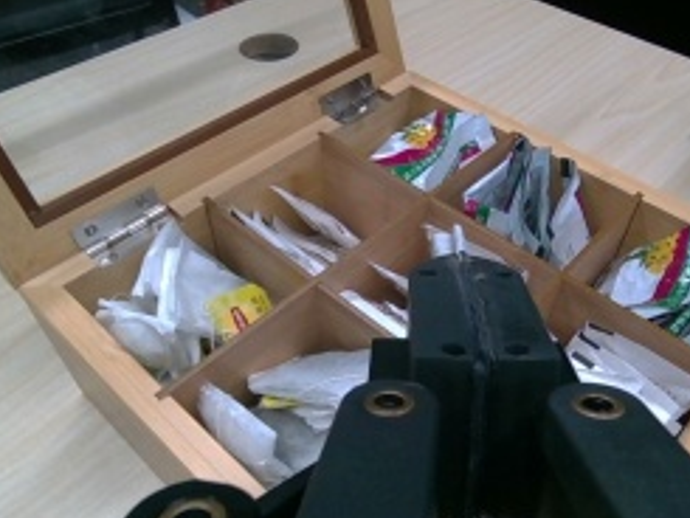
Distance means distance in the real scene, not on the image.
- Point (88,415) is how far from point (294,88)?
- Somewhere around 18.2 cm.
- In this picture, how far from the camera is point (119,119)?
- That's 26.3 cm.
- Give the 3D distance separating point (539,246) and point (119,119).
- I'd say 18.0 cm.
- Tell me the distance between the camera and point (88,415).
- It's 28.7 cm away.
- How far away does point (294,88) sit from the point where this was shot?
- 31.0 cm, roughly.
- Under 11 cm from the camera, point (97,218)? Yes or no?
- no
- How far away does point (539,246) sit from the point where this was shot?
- About 24.4 cm.
